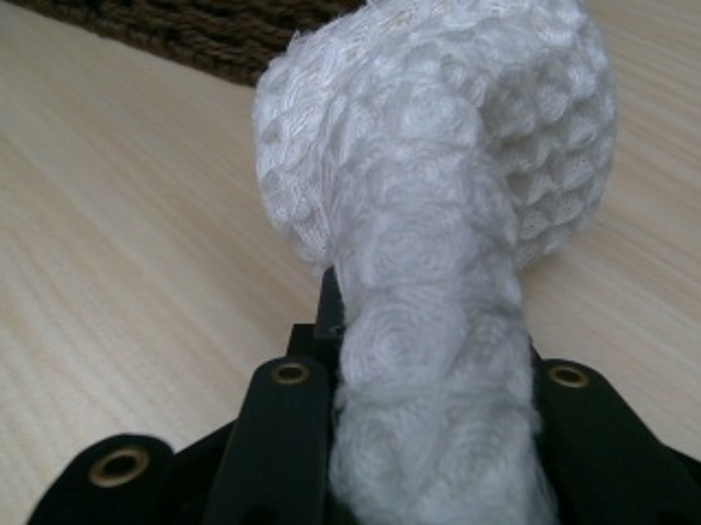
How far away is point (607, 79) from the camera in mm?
96

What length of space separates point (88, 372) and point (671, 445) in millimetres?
164

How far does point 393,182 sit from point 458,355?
0.029 meters

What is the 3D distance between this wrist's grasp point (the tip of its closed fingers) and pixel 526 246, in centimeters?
3.4

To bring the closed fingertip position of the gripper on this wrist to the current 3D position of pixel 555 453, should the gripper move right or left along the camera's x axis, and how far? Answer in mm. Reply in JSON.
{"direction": "right", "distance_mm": 17}

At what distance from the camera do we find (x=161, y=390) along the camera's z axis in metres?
0.136

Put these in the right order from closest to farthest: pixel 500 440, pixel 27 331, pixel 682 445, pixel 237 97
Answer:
pixel 500 440 → pixel 682 445 → pixel 27 331 → pixel 237 97

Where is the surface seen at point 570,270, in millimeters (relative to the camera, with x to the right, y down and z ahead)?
(71, 2, 152)

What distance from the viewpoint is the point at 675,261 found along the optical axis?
0.500ft

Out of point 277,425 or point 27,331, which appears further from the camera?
point 27,331

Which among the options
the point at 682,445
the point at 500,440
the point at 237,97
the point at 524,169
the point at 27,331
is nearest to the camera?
the point at 500,440

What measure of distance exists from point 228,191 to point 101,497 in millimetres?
127

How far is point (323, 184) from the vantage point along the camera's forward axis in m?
0.094

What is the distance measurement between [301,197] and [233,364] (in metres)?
0.062

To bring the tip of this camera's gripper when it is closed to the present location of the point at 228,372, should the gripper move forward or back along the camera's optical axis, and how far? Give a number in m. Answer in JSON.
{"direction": "forward", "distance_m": 0.026}

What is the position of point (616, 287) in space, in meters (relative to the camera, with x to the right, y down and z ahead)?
(0.084, 0.008, 0.149)

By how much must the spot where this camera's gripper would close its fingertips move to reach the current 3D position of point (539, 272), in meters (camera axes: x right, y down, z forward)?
(0.051, -0.003, 0.039)

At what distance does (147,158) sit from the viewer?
7.02 inches

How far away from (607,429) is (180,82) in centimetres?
19.7

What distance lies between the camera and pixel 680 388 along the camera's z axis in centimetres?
13.3

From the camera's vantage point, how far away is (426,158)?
0.075m

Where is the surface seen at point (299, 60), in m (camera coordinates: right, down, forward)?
(-0.011, -0.044, 0.103)

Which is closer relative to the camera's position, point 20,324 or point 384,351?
point 384,351

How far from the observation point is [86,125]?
187mm

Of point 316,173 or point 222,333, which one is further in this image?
point 222,333

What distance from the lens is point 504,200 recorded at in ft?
0.252

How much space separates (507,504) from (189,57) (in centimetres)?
20.2
